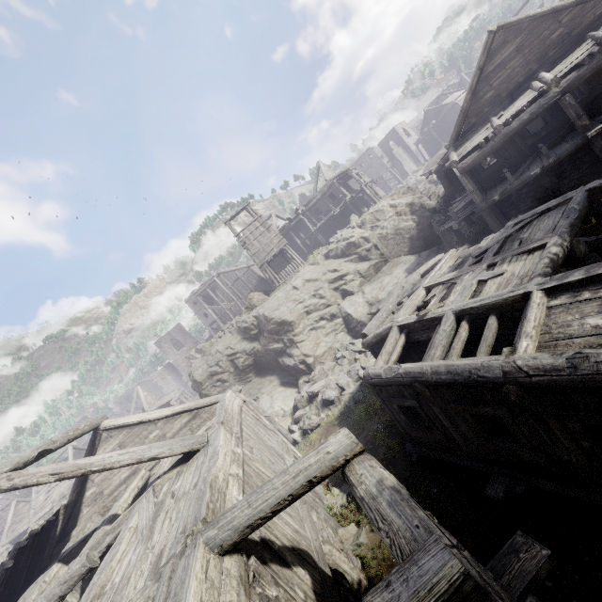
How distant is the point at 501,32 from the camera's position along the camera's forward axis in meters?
14.2

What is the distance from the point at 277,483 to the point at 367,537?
260 inches

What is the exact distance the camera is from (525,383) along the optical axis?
5.04m

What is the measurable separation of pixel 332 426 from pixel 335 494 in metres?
4.10

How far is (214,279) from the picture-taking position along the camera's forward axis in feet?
157

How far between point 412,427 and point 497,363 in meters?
4.29

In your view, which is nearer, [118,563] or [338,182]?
[118,563]

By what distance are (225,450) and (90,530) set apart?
21.2 feet

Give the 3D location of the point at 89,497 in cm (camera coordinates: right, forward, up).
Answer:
(-822, 1172, -764)

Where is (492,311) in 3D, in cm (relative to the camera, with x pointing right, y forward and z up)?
(456, 716, -26)

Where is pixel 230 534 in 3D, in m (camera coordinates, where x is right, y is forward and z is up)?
(-0.90, 3.88, -3.02)

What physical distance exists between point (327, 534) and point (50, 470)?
724 centimetres

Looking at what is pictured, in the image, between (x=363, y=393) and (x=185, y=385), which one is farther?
(x=185, y=385)

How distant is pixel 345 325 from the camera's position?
2055cm

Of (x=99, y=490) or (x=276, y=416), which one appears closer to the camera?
(x=99, y=490)

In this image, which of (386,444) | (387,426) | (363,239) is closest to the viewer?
(386,444)

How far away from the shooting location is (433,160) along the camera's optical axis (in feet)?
151

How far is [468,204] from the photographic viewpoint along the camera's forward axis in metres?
17.5

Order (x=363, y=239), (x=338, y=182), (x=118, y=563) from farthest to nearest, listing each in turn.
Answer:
(x=338, y=182) → (x=363, y=239) → (x=118, y=563)

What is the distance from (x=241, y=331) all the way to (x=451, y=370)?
19046 mm

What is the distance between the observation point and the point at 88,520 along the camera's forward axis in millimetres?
10984

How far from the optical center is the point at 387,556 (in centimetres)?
780

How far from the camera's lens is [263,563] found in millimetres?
4625
